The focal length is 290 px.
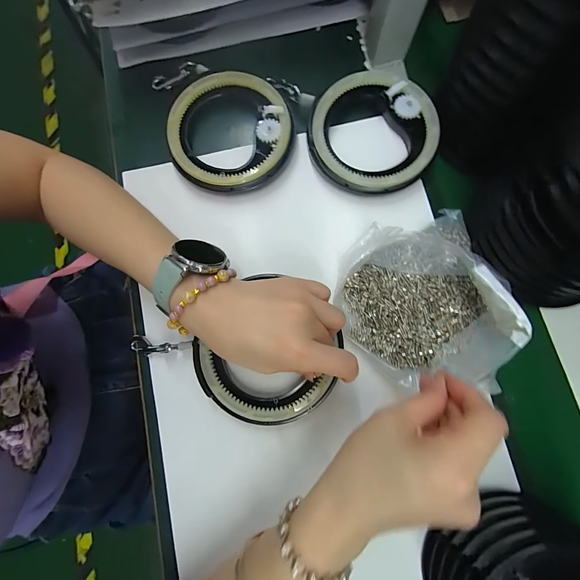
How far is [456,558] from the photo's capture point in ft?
0.697

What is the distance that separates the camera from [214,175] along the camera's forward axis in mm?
291

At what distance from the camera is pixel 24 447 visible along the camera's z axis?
0.677 feet

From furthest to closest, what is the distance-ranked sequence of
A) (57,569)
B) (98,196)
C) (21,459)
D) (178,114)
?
(57,569), (178,114), (98,196), (21,459)

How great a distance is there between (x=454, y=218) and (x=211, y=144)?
257 mm

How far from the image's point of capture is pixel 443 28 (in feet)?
1.180

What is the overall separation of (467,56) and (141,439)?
1.710ft

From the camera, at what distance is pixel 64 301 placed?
36.9 centimetres

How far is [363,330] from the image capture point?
0.274 m

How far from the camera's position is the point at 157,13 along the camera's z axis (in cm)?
28.6

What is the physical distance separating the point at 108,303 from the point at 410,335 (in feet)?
1.225

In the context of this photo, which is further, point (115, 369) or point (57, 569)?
point (57, 569)

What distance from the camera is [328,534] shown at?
0.171 metres

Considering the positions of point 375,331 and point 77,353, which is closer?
point 375,331

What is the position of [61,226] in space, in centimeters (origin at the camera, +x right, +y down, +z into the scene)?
(-18.9, -5.3, 24.3)

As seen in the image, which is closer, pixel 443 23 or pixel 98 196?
pixel 98 196

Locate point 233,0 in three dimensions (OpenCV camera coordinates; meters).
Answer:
(-0.055, -0.280, 0.285)

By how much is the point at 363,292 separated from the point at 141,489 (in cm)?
37.9

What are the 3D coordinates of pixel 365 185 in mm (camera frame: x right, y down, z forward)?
(74, -102, 289)

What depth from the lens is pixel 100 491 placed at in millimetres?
352

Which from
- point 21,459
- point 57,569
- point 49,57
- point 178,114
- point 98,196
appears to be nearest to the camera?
point 21,459

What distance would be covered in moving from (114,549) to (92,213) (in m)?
1.237

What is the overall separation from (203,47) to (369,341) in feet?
1.242
